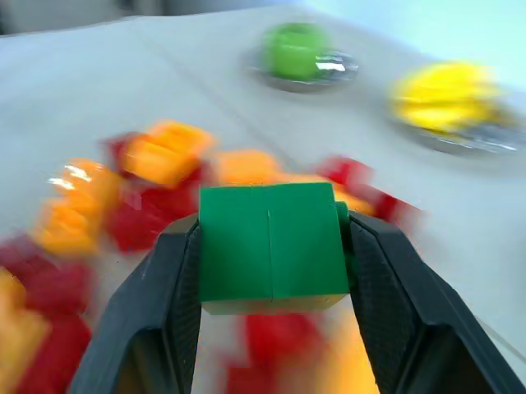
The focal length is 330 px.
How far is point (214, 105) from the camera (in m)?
0.390
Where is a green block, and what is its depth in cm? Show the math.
Location: (271, 243)
Endpoints: (272, 184), (274, 301)
Span in the image = √((274 - 272)² + (301 - 184)²) = 117 px
True span ≈ 3.2 cm
Distance from the camera = focal length × true span / span in the image = 330 × 3.2 / 117 = 9.0 cm
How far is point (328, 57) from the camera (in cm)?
43.5
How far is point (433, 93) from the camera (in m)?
0.353
